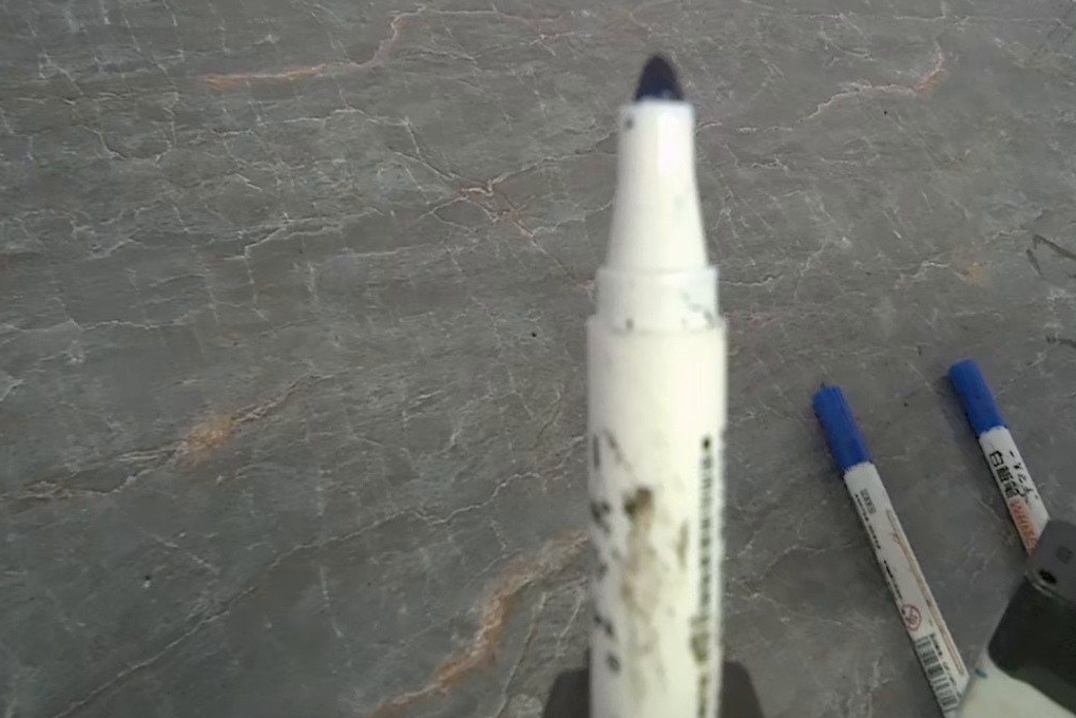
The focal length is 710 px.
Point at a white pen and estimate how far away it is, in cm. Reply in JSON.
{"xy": [652, 331], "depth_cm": 6.0}
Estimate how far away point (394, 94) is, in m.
0.35
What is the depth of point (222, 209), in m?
0.29
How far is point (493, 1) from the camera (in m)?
0.42
